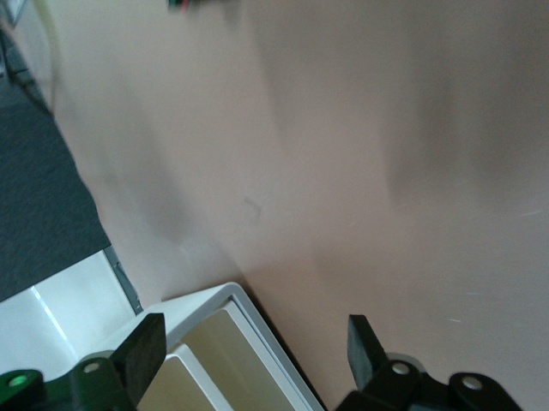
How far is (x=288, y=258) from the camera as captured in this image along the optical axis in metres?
0.29

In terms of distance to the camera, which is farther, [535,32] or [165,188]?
[165,188]

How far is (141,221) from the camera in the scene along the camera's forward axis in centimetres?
50.6

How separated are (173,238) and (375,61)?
359mm

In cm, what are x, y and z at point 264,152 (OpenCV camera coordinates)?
(-1.0, -4.3, 25.1)

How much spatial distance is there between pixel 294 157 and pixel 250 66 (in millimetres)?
67

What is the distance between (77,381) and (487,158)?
0.18m

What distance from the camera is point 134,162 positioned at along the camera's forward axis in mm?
423

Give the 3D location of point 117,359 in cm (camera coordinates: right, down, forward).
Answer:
(-5.6, 5.3, 11.5)

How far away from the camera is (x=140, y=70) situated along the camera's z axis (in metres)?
0.32

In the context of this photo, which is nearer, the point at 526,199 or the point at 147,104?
the point at 526,199

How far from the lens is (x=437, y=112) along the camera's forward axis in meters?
0.16

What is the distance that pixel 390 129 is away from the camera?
17.6cm

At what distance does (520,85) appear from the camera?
132 millimetres

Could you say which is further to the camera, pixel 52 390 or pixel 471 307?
pixel 471 307

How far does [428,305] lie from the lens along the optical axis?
212 mm

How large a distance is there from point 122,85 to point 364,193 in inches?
11.52

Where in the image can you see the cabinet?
[218,338]
